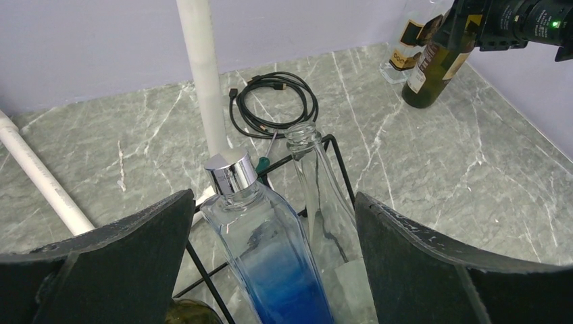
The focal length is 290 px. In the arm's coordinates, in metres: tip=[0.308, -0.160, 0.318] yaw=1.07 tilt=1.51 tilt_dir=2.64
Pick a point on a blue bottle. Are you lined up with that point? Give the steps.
Blue bottle: at (284, 284)
Going straight down, the gripper lands at: (265, 251)
Offset right in the image ≈ 0.017 m
Offset up in the image ≈ -0.016 m
Image right, in the arm's axes = (cos(yaw), sin(yaw)) = (cos(1.07), sin(1.07)) = (0.480, 0.877)
Image up, in the arm's axes = (-sin(yaw), cos(yaw)) = (-0.877, 0.480)
Move = offset right × image right + offset up × image up = 0.017 × (0.480, 0.877) + (-0.016) × (-0.877, 0.480) = (0.022, 0.007) m
Goal = tip + move = (0.308, -0.160) + (0.022, 0.007) = (0.330, -0.153) m
Length of the move = √(0.022² + 0.007²) = 0.023 m
Lined up (within 0.02 m)? 0.023 ≥ 0.02, so no
